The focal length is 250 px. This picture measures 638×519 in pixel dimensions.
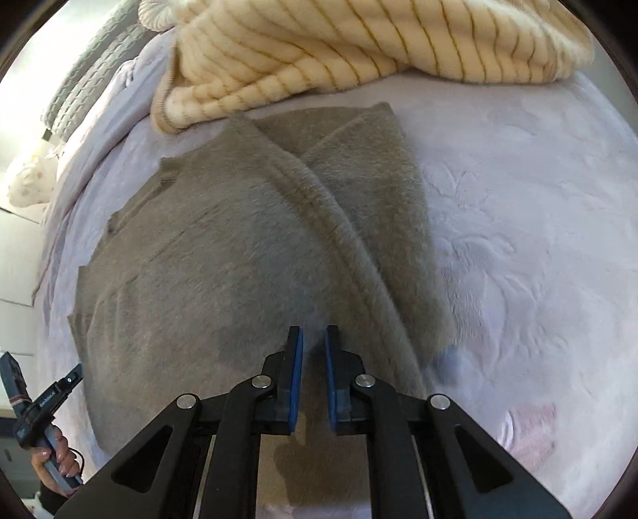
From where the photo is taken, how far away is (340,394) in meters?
0.072

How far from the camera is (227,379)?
125 millimetres

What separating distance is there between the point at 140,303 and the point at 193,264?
67 millimetres

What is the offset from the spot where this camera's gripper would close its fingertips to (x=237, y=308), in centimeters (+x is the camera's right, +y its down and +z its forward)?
(-4.3, -1.7, 0.3)

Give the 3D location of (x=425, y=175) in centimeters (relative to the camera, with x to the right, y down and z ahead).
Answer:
(6.7, -5.8, 12.6)

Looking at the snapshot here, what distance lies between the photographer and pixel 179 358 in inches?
5.41

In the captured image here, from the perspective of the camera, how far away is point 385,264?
4.37 inches

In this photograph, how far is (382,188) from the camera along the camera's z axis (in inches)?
4.71

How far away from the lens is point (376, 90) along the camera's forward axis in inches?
6.16

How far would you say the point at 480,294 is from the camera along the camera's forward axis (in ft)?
0.335

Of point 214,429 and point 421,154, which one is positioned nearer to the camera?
point 214,429

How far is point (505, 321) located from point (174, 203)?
0.799 ft

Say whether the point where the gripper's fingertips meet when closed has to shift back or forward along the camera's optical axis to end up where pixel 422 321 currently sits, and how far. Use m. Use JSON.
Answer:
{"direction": "back", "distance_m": 0.029}

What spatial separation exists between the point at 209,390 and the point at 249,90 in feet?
0.782

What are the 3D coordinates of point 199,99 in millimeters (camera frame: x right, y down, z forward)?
(-115, -177, 184)

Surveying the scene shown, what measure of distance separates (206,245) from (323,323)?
0.093 m

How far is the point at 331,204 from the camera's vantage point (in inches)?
4.87

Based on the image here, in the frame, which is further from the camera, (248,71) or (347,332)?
(248,71)

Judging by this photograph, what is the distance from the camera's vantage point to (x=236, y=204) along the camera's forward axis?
0.148 metres

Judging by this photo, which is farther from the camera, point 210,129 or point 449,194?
point 210,129

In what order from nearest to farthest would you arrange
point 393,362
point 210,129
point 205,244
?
point 393,362 < point 205,244 < point 210,129

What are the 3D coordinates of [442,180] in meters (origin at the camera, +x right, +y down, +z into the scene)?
(0.076, -0.055, 0.122)

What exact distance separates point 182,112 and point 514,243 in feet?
1.012

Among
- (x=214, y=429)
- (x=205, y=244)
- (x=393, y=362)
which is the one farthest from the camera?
(x=205, y=244)

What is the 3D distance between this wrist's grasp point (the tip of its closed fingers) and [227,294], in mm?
56

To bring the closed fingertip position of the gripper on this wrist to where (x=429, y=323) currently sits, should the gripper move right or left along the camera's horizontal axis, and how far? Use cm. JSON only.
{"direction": "right", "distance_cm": 5.1}

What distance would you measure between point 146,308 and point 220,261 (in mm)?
81
